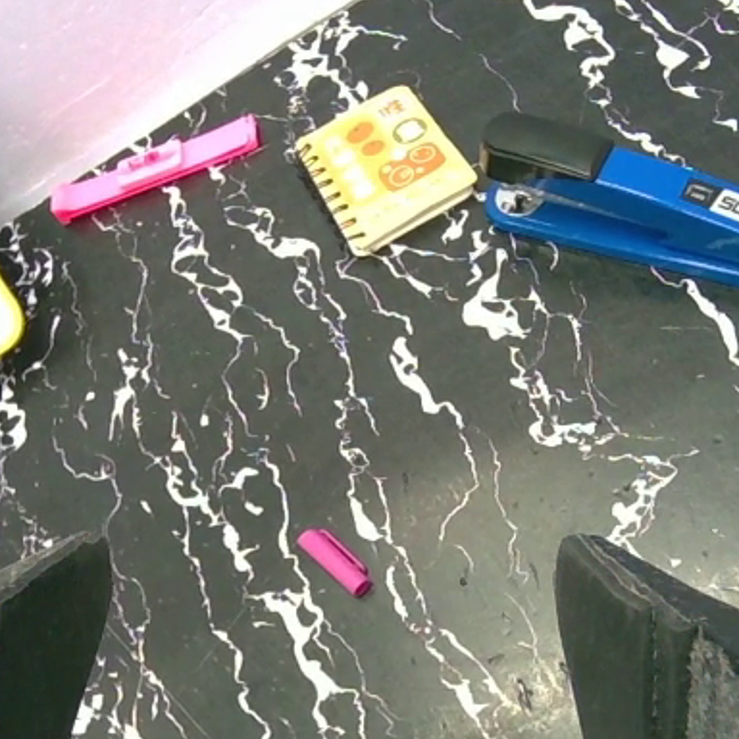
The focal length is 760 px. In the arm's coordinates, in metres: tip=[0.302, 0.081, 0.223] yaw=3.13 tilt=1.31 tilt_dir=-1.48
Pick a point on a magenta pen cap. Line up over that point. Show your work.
Magenta pen cap: at (318, 543)
Where the gripper would land: (520, 681)
Gap right in the picture ≈ -0.092 m
Gap up in the picture ≈ 0.071 m
Picture right, in the arm's axes = (cos(yaw), sin(yaw)) = (cos(3.13), sin(3.13)) = (-1.000, 0.012)
Picture up, in the arm's axes = (-sin(yaw), cos(yaw)) = (-0.012, -1.000)
Move = gap right · picture right + gap up · picture up = -0.092 · (-1.000, 0.012) + 0.071 · (-0.012, -1.000) = (0.091, -0.072) m
New position = tip + move = (0.302, 0.081) + (0.091, -0.072) = (0.393, 0.009) m
Length of the move = √(0.091² + (-0.072)²) = 0.116 m
Already lined up (within 0.02 m)? 0.116 ≥ 0.02, so no
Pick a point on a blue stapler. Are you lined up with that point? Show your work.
Blue stapler: at (570, 187)
Where the gripper would land: (520, 681)
Gap right in the picture ≈ 0.052 m
Gap up in the picture ≈ 0.225 m
Picture right, in the arm's axes = (cos(yaw), sin(yaw)) = (cos(3.13), sin(3.13)) = (-1.000, 0.012)
Picture up, in the arm's axes = (-sin(yaw), cos(yaw)) = (-0.012, -1.000)
Move = gap right · picture right + gap up · picture up = 0.052 · (-1.000, 0.012) + 0.225 · (-0.012, -1.000) = (-0.055, -0.224) m
New position = tip + move = (0.302, 0.081) + (-0.055, -0.224) = (0.247, -0.143) m
Length of the move = √((-0.055)² + (-0.224)²) = 0.231 m
Lined up (within 0.02 m)? 0.231 ≥ 0.02, so no
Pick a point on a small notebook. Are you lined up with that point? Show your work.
Small notebook: at (385, 172)
Where the gripper would land: (520, 681)
Gap right in the picture ≈ -0.050 m
Gap up in the picture ≈ 0.295 m
Picture right, in the arm's axes = (cos(yaw), sin(yaw)) = (cos(3.13), sin(3.13)) = (-1.000, 0.012)
Picture up, in the arm's axes = (-sin(yaw), cos(yaw)) = (-0.012, -1.000)
Move = gap right · picture right + gap up · picture up = -0.050 · (-1.000, 0.012) + 0.295 · (-0.012, -1.000) = (0.046, -0.296) m
New position = tip + move = (0.302, 0.081) + (0.046, -0.296) = (0.348, -0.215) m
Length of the move = √(0.046² + (-0.296)²) = 0.300 m
Lined up (within 0.02 m)? 0.300 ≥ 0.02, so no
